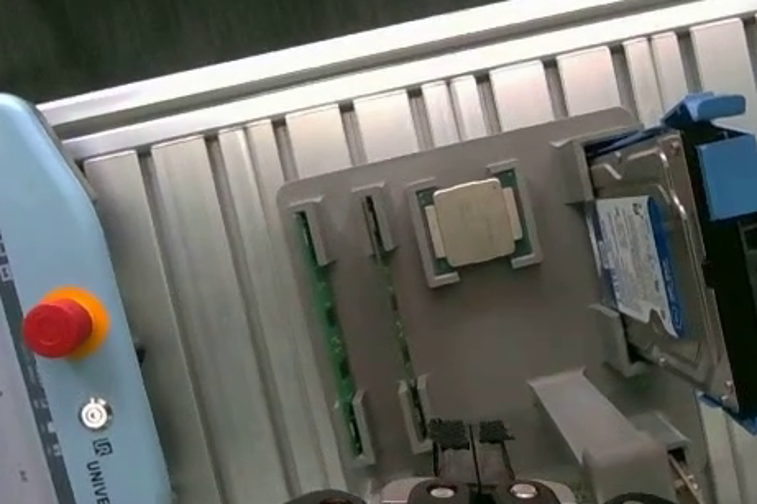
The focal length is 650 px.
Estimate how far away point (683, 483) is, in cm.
31.8
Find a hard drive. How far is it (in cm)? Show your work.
Pixel: (679, 186)
Opposite edges: (663, 120), (706, 396)
Size in pixels = sqrt((706 - 663)**2 + (396 - 120)**2) = 279 px
Real size ~ 10.6 cm
Distance from the camera = focal length * real size / size in pixels = 650 * 10.6 / 279 = 24.7 cm
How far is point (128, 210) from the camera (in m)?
0.370
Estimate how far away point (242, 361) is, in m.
0.375
